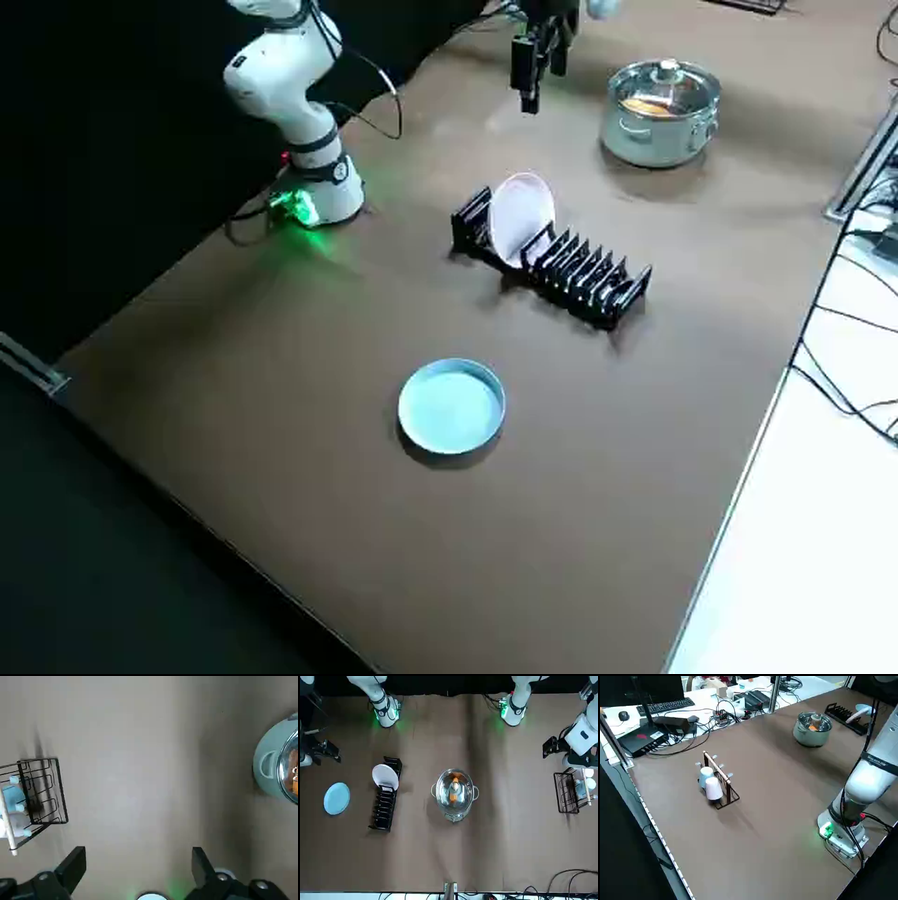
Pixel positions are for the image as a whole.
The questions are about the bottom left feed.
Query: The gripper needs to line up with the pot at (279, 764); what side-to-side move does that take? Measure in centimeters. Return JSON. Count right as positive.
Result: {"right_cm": 32.0}
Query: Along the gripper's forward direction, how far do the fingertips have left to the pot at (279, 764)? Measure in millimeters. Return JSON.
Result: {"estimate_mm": 299}
